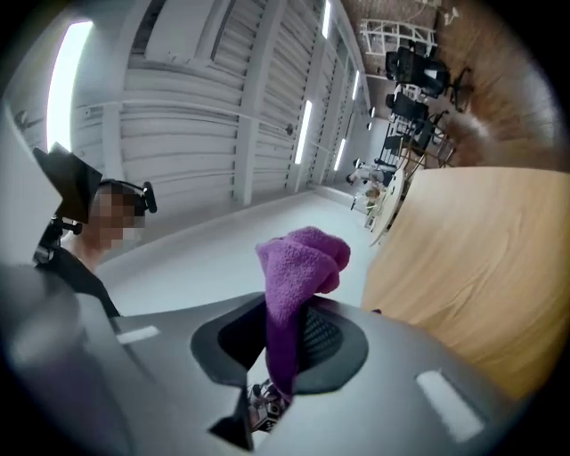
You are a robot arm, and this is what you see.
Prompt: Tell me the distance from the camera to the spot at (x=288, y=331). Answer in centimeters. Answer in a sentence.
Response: That's 7.7cm.

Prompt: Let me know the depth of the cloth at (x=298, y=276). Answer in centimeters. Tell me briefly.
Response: Looks like 8.2cm.

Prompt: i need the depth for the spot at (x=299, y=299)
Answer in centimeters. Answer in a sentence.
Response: The camera is 7.9cm from the spot at (x=299, y=299).

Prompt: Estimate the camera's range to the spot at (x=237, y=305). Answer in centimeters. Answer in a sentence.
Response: It's 7.1cm away.

